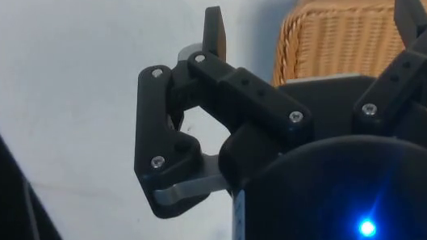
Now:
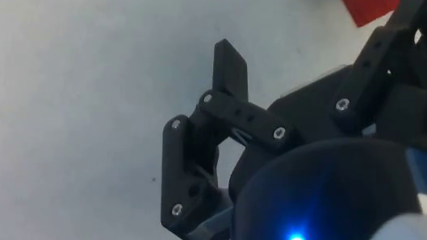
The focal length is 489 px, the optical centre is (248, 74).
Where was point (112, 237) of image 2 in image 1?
[52, 36]
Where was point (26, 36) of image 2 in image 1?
out of view
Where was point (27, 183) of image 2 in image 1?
out of view
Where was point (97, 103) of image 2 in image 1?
out of view
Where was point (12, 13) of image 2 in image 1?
out of view
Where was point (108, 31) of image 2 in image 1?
out of view
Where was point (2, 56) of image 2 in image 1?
out of view
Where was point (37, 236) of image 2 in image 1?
out of view
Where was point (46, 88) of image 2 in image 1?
out of view
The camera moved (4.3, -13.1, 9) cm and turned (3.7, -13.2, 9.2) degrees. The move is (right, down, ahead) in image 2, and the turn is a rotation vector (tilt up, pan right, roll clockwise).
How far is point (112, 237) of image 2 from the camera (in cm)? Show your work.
Match in image 1: (52, 36)
Lens distortion: small
Without the rotation = (52, 36) rotated by (-3.7, 13.2, -9.2) degrees = (173, 90)
Disparity in y = 90 - 237 = -147 px
Pixels from centre = 90 - 74 = 16 px
Depth = (focal length * move down - pixels from centre * move ahead) / disparity = (489 * (-13.1) - 16 * 9) / (-147) = (-6405.9 - 144) / (-147) = -6549.9 / (-147) = 44.6 cm
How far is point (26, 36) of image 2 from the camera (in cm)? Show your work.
Match in image 1: out of view, so can't triangulate
Estimated depth ~ 32.2 cm
